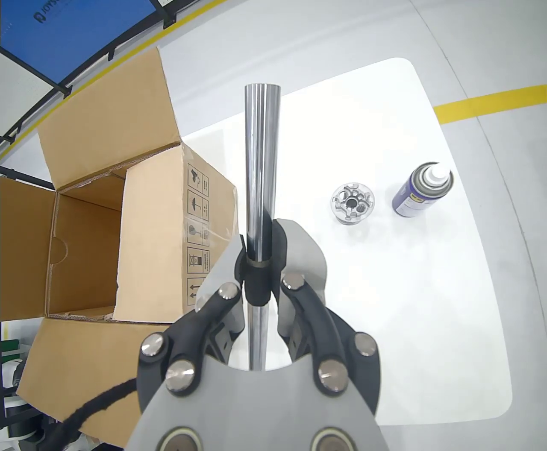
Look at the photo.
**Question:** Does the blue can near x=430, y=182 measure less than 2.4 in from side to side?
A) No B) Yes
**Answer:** B)

